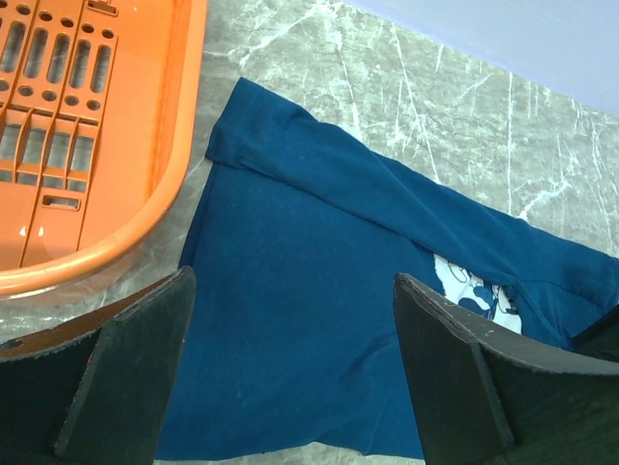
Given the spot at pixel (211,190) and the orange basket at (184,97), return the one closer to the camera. The orange basket at (184,97) is closest.
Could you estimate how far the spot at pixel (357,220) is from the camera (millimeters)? 407 millimeters, roughly.
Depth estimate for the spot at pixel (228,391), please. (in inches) I'd say 11.8 inches.
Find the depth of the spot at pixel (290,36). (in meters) Somewhere near 0.458 meters.
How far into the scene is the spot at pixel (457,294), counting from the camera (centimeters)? Roughly 42.9 centimeters.
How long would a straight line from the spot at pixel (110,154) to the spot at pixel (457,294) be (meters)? About 0.379 meters.
